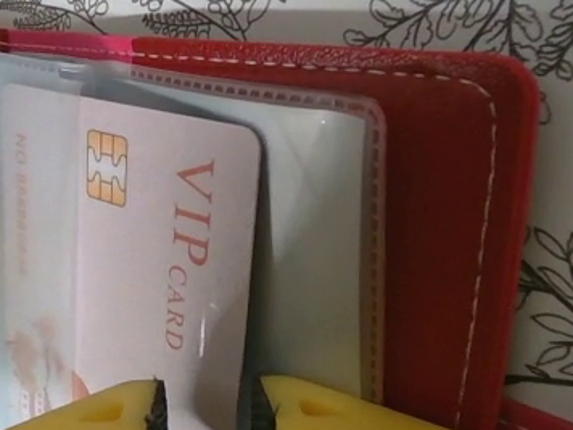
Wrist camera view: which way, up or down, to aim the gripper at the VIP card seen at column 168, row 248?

Up

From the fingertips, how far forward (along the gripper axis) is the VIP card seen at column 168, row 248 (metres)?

0.010 m

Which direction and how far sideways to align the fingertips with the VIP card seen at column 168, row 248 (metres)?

Left: 0.006 m

